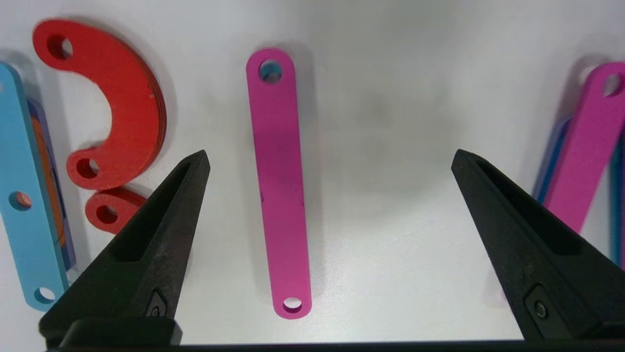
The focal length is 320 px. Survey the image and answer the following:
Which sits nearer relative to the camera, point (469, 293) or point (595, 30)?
point (595, 30)

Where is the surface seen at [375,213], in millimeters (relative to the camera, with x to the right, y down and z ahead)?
(33, 20, 157)

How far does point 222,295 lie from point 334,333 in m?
0.066

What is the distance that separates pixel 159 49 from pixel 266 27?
0.153ft

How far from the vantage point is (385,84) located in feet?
0.456

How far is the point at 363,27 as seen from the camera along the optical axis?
132 mm

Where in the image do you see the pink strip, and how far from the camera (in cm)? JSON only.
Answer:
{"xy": [281, 181], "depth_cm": 14.2}

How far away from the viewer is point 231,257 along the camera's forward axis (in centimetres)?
16.3

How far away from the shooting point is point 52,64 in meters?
0.126

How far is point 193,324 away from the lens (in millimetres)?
175

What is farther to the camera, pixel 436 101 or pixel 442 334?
pixel 442 334

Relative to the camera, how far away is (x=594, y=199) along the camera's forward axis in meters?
0.156

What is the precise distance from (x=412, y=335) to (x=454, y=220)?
0.073 m

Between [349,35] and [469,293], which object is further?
[469,293]

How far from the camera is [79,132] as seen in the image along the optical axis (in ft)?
0.469

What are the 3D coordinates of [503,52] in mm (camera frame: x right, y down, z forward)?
(85, -53, 136)

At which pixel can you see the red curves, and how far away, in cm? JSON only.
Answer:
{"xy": [124, 112], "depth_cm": 13.3}

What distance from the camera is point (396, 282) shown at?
6.64 inches

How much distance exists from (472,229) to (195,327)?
0.522 feet
